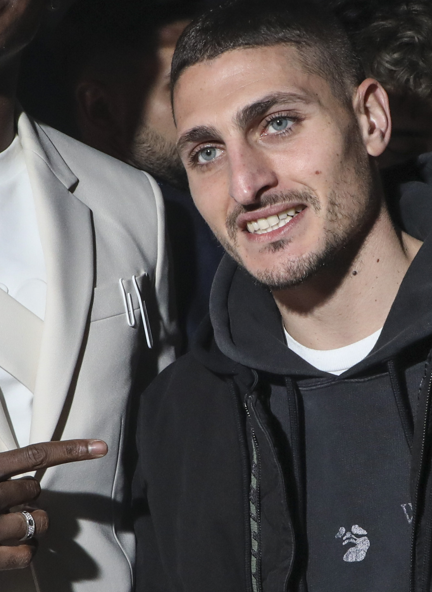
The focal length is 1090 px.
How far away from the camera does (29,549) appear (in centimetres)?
151

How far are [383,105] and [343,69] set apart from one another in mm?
95

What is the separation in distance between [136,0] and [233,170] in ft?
4.10

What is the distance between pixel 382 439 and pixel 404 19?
4.31 feet

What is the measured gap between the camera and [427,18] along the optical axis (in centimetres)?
265

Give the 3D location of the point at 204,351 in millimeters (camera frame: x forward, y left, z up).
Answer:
(1826, 20, -93)

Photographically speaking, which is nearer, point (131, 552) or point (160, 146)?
point (131, 552)

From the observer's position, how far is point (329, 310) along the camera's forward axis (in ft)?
5.88

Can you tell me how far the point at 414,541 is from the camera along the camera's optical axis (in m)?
1.53

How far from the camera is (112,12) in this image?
290 cm

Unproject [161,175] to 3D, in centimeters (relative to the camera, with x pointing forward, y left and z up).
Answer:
(279, 14, 30)

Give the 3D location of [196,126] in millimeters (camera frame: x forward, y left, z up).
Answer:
(1885, 34, 285)

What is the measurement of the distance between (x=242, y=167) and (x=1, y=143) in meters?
0.43

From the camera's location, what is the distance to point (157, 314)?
202 centimetres

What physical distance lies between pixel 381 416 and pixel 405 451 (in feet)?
0.23

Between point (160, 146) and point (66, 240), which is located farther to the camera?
point (160, 146)

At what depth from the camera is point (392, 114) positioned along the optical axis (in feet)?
8.36

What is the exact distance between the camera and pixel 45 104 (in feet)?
12.8

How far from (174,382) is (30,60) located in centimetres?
236

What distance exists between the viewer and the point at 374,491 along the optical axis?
1.64m
